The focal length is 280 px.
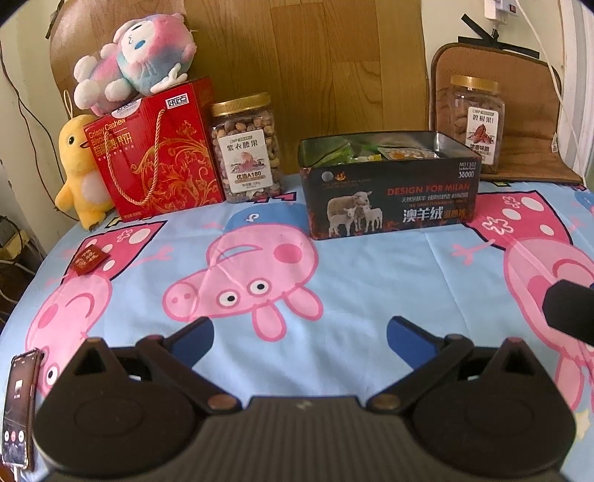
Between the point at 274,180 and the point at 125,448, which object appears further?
the point at 274,180

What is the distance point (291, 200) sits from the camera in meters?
0.384

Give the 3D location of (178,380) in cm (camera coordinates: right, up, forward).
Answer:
(-3.4, -3.4, 6.4)

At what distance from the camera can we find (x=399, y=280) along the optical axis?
0.788ft

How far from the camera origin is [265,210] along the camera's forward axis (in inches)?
14.54

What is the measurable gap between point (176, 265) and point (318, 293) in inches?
6.83

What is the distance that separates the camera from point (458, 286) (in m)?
0.223

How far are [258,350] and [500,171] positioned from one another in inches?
18.93

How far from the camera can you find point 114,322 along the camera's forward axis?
0.777 feet

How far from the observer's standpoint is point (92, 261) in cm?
32.7

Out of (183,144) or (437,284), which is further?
(183,144)

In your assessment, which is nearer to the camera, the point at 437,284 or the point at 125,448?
the point at 125,448

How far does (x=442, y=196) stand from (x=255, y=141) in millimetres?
249

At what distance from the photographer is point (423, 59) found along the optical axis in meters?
0.375

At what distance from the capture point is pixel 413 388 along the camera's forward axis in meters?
0.062

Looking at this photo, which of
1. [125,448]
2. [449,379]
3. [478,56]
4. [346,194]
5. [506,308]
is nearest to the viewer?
[125,448]

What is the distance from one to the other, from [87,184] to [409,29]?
25.23 inches

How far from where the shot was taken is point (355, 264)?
0.265m

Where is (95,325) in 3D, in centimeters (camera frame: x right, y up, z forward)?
(-23.2, -7.9, 23.5)

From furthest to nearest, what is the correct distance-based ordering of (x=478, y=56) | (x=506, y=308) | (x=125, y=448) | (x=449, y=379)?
(x=478, y=56), (x=506, y=308), (x=449, y=379), (x=125, y=448)

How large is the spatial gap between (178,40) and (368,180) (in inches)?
13.70

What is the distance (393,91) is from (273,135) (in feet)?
0.822

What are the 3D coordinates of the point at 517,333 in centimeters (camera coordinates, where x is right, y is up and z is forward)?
(17.9, -6.6, 17.4)
